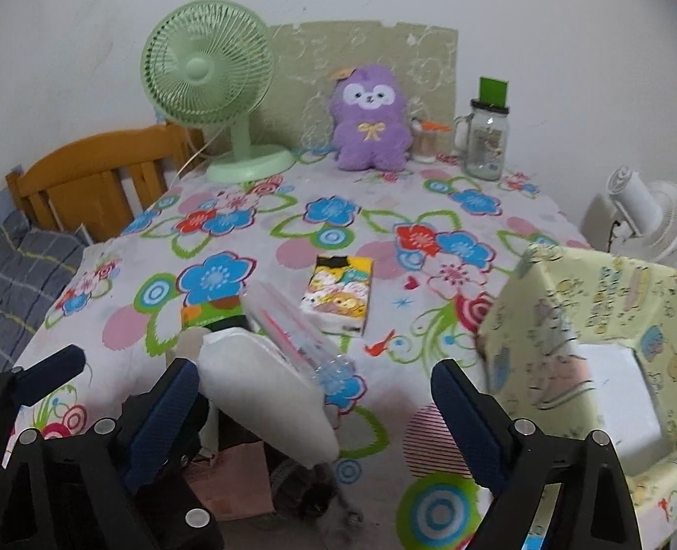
Roughly how far is the spot at (189, 40) from the spot at (233, 291) in the actual scene (inches)? Leave out the unit.
=> 14.2
What's the depth of the spot at (319, 359) in this frame (inches)? Leave out the unit.
=> 7.4
Is the spot at (278, 35) more distant from the camera than 40in? Answer yes or no.
=> no
Estimate the camera's range to the spot at (233, 291). Use inches. Leave out the unit.
=> 11.0
From where this photo was taken, how far away is the spot at (85, 245) (inches)? Leave out the unit.
=> 28.1
I want the one farther from the camera, the spot at (349, 128) or the spot at (189, 40).
=> spot at (349, 128)
What's the spatial distance between the spot at (349, 128) and the spot at (85, 245) (inches)? Leave out the unit.
=> 33.6
